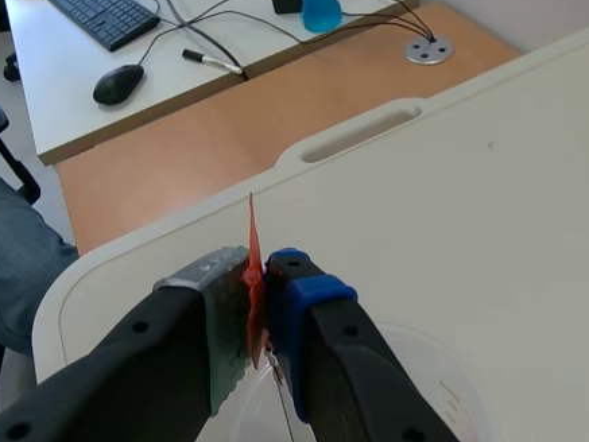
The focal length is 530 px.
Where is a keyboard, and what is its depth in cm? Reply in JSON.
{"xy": [96, 7], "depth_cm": 107.2}
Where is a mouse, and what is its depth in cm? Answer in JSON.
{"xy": [117, 84], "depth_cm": 87.2}
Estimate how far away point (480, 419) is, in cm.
27.0
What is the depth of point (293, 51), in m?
0.893
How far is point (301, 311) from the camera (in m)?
0.100
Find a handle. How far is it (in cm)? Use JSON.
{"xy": [387, 117], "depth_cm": 43.0}
